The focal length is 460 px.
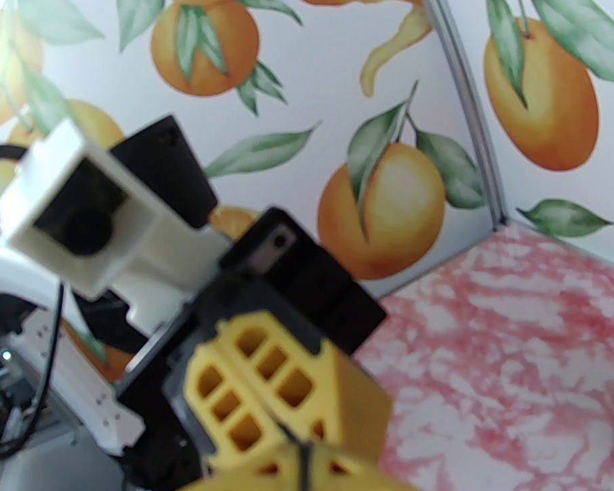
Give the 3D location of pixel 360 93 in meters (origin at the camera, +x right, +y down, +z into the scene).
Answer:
(0.097, -0.276, 0.781)

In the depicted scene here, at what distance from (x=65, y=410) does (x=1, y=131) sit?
1.823 ft

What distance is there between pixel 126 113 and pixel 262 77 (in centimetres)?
23.8

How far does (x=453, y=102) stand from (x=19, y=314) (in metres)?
0.823

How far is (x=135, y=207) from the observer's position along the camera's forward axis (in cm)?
13.2

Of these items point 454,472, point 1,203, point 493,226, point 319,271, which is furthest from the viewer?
point 493,226

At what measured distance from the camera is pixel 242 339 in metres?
0.137

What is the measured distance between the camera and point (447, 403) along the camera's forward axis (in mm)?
543

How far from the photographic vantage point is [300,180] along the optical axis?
0.801 metres

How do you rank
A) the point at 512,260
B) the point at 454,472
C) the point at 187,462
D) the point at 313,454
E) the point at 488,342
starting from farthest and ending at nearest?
the point at 512,260
the point at 488,342
the point at 187,462
the point at 454,472
the point at 313,454

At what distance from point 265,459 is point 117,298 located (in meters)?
0.217

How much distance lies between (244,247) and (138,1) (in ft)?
2.150

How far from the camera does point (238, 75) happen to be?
71.2 cm

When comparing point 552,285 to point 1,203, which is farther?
point 552,285

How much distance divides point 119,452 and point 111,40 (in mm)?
618

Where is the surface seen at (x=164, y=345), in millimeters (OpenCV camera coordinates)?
(-51, 36, 154)

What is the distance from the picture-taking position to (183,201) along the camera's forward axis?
221 millimetres

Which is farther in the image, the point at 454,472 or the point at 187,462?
the point at 187,462

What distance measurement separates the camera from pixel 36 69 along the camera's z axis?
605 millimetres

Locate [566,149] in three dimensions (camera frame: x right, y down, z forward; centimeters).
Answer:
(43.4, -16.2, 64.6)

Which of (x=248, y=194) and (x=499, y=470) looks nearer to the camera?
(x=499, y=470)

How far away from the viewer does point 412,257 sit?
0.913 metres

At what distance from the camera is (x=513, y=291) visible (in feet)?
2.226
